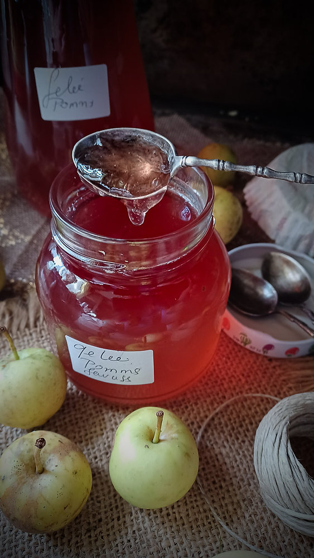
Can I get the width of the green apple at column 153, row 458? (in inches) Just the number. 1.5
Do you know how wide the jar glass neck is? (in inches) Just the number. 2.9
Who's closer to the camera, the jar glass neck or the small yellow apple at column 226, row 213? jar glass neck
i wonder if the glass jar at column 133, row 288 is wider than 5 inches
Answer yes or no. no
How far off is the glass jar at column 133, row 288 from the small yellow apple at column 226, row 213? (in inches) Just the number. 5.4
Length of the bottle label at column 111, row 363? (in inches) Just the number. 1.6
